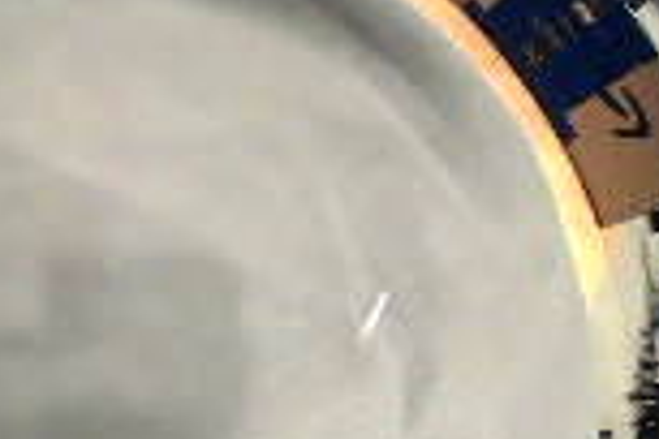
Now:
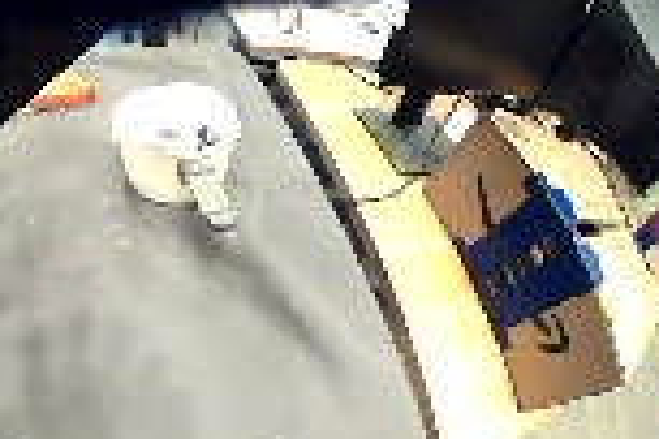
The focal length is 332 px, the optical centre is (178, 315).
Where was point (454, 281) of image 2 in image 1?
[491, 55]
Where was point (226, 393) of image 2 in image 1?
[202, 238]
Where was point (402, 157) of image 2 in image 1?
out of view
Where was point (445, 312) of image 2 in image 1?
[502, 89]
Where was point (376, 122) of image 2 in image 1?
out of view
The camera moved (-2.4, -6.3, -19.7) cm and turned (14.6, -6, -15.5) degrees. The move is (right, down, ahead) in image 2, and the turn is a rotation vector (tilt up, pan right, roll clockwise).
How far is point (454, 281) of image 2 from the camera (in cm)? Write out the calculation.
In image 1: (491, 55)
Lens distortion: too large to triangulate
Depth by eye ≈ 38.2 cm
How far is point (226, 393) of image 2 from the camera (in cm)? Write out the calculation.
In image 1: (202, 238)
Lens distortion: small
With the camera's turn undone = (202, 238) rotated by (-14.6, 6, 15.5) degrees = (244, 336)
Shift in y = 336 - 393 = -57 px
Pixels from centre = 336 - 315 = 21 px
Depth = (focal length · move down - pixels from centre · move ahead) / shift = (332 · (-6.3) - 21 · (-19.7)) / (-57) = (-2091.6 - (-413.7)) / (-57) = -1677.9 / (-57) = 29.4 cm
